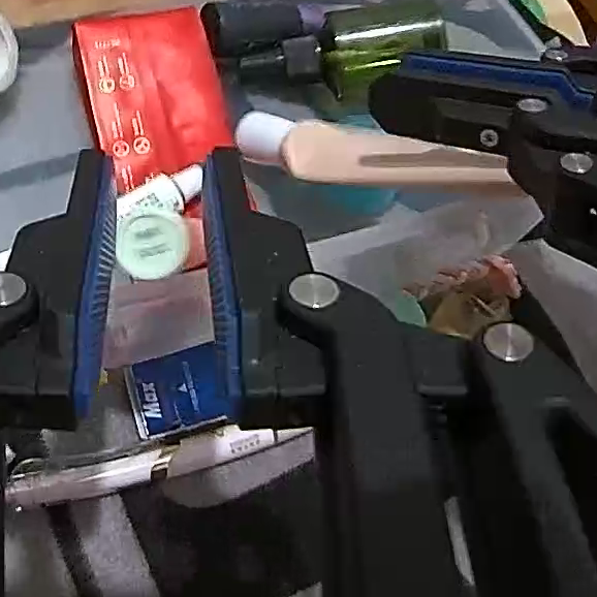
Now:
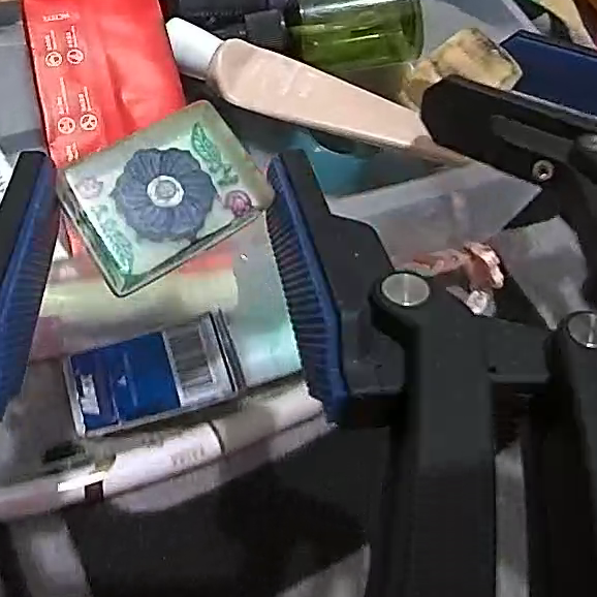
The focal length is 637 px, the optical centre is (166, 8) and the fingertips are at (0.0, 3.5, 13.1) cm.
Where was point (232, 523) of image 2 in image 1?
[283, 514]
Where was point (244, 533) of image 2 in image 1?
[291, 523]
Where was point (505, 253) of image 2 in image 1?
[522, 266]
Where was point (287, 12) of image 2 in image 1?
[322, 39]
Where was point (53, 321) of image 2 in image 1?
[117, 332]
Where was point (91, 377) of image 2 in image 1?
[152, 384]
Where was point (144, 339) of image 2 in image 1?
[202, 348]
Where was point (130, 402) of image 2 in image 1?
[191, 407]
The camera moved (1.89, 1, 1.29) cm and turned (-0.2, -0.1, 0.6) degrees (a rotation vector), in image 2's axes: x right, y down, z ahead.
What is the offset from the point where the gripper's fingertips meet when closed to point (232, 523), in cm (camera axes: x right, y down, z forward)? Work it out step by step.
Same point in image 1: (283, 514)
Lens distortion: too large to triangulate
Estimated depth ≈ 13.7 cm
Right of the camera ≈ 1.9 cm
Down from the camera ≈ 14.7 cm
Offset = (right, down, depth) - fingertips = (1.9, 14.7, 13.7) - (0.0, 3.5, 13.1) = (1.9, 11.2, 0.6) cm
Is that point where the fingertips would close? no
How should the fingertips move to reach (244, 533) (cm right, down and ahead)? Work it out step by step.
Same point in image 1: (291, 523)
Lens distortion: too large to triangulate
Estimated depth ≈ 13.5 cm
Right of the camera ≈ 2.2 cm
Down from the camera ≈ 15.0 cm
Offset = (right, down, depth) - fingertips = (2.2, 15.0, 13.5) - (0.0, 3.5, 13.1) = (2.2, 11.5, 0.4) cm
Is that point where the fingertips would close? no
